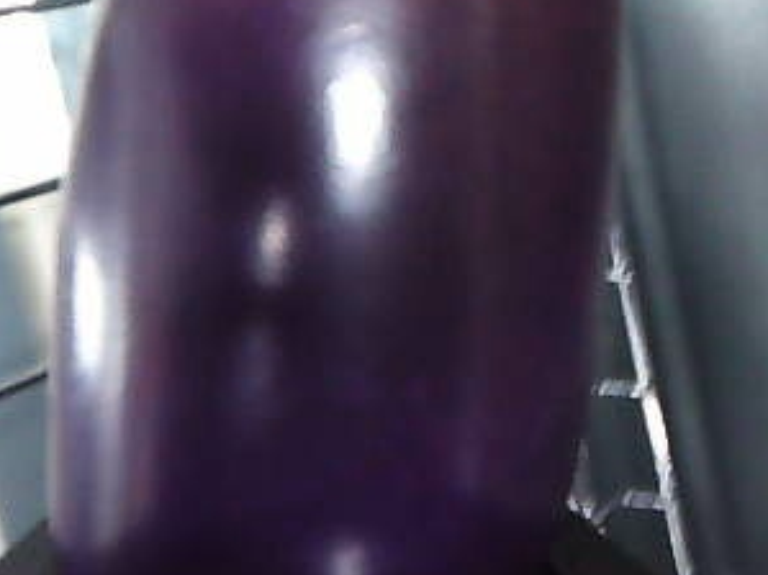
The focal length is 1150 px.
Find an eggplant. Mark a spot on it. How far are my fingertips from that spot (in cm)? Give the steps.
Where the fingertips would meet: at (312, 528), depth ≈ 12.3 cm
Eggplant: at (337, 281), depth ≈ 7.9 cm
Ahead = object depth − fingertip depth = 7.9 − 12.3 = -4.4 cm
Right of the fingertips ≈ 0.1 cm
Down from the fingertips ≈ -2.8 cm
Total distance = √(ahead² + right² + down²) = √((-4.4)² + 0.1² + (-2.8)²) = 5.2 cm
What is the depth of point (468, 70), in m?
0.077
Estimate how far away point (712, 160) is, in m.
0.304
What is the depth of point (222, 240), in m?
0.080
